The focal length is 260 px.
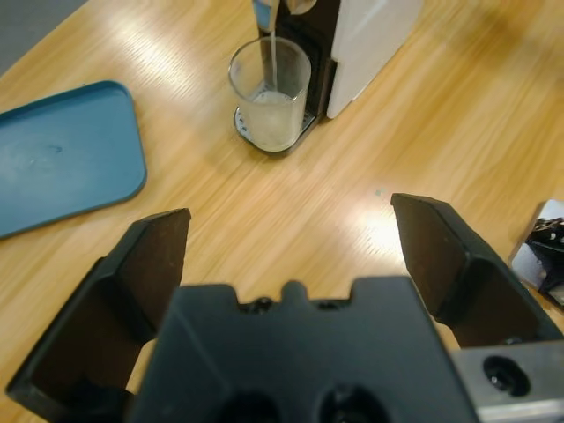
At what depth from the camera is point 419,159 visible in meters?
0.334

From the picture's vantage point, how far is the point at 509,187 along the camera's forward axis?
0.326 meters

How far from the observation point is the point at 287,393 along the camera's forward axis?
0.040m

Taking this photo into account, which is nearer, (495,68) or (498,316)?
(498,316)

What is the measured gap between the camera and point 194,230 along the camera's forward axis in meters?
0.315

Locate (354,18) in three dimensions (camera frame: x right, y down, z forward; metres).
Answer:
(0.052, -0.164, 0.203)

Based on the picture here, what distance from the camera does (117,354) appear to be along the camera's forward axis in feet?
0.251

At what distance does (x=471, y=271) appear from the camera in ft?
0.242

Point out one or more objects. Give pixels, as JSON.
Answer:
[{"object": "glass cup", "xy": [270, 94]}]

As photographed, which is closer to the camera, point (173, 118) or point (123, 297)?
point (123, 297)

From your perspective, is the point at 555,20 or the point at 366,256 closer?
the point at 366,256

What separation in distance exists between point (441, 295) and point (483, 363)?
0.040 metres

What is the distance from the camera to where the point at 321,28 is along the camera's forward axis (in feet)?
0.694

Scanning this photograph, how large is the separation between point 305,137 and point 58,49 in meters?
0.385

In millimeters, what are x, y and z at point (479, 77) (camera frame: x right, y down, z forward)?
(267, -211, 359)

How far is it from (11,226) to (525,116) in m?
0.676

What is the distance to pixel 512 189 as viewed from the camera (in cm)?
32.5

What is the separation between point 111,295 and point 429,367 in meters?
0.080
